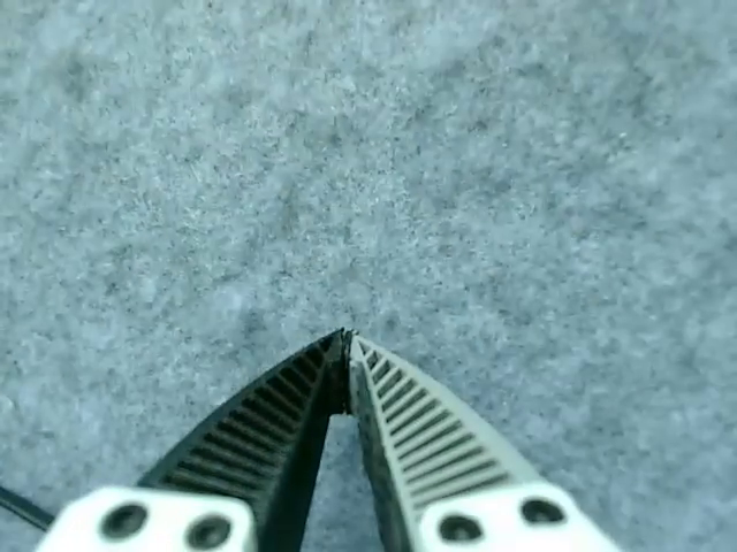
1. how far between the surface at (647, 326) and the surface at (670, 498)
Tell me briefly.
About 39 mm apart.
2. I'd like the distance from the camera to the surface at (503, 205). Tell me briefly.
That's 122 mm.
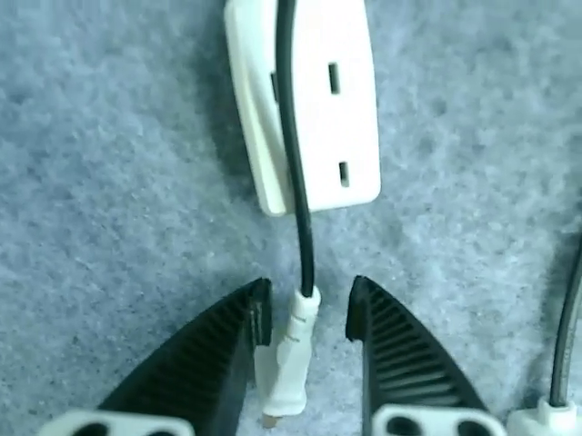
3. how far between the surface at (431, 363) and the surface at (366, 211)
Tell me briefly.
About 47 mm apart.
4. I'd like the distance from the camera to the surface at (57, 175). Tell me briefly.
That's 112 mm.
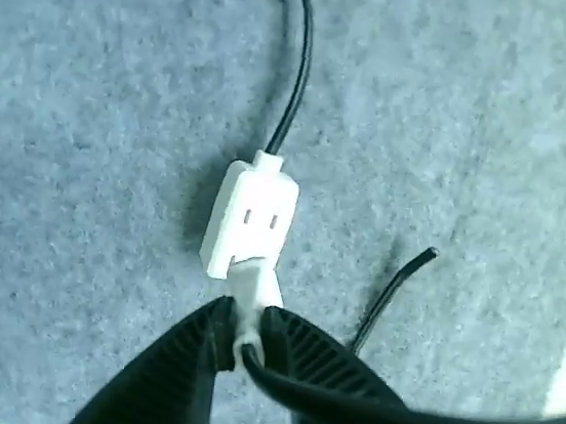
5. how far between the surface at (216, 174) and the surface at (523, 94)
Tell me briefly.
About 145 mm apart.
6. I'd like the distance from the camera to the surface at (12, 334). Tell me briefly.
That's 212 mm.
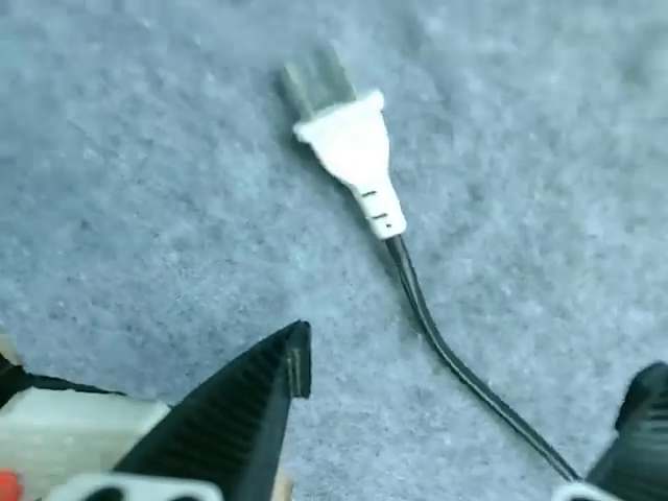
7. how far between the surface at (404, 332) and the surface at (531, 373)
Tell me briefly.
About 49 mm apart.
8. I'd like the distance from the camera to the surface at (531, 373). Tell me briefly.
That's 166 mm.
